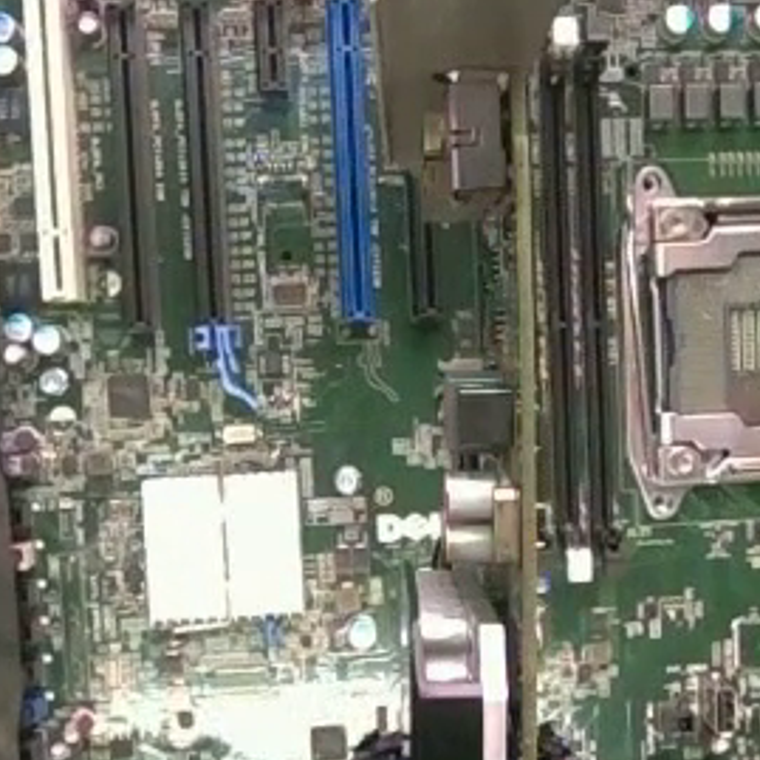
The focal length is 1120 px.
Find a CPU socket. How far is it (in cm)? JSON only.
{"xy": [744, 286], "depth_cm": 32.7}
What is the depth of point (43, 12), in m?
0.300
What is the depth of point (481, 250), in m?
0.322
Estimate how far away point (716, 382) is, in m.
0.328
